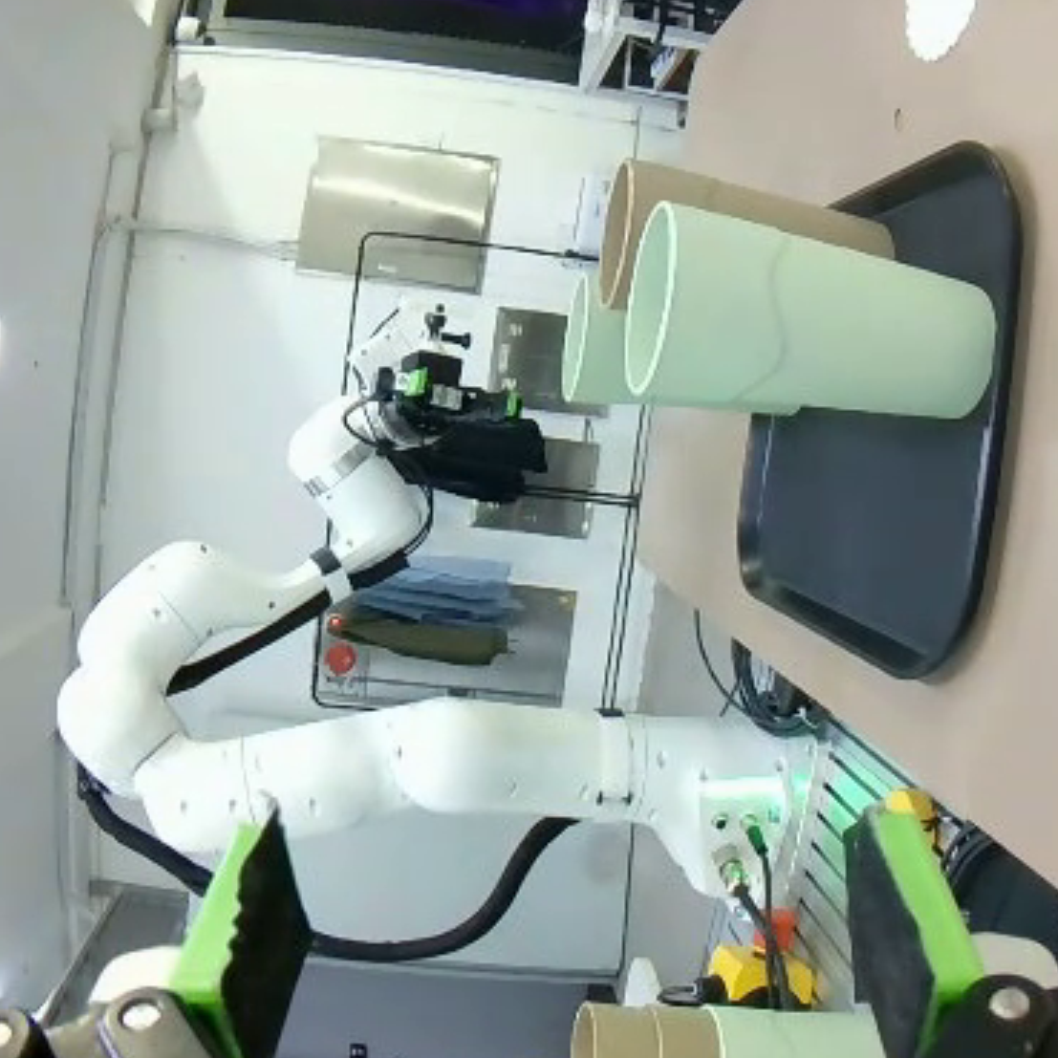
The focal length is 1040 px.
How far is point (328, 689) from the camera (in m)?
4.264
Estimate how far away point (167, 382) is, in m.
4.136
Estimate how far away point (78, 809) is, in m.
4.156
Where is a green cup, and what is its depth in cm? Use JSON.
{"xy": [824, 328], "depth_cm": 42.4}
